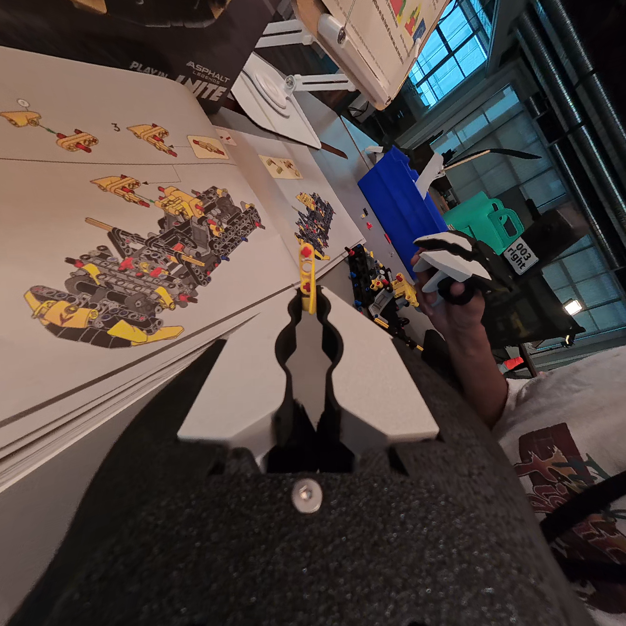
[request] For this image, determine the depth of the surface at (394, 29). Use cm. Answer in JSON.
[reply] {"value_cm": 35.4}
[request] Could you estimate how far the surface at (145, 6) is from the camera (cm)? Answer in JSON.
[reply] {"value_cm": 16.9}
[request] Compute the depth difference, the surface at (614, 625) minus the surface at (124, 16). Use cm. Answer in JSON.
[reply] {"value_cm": 3.8}
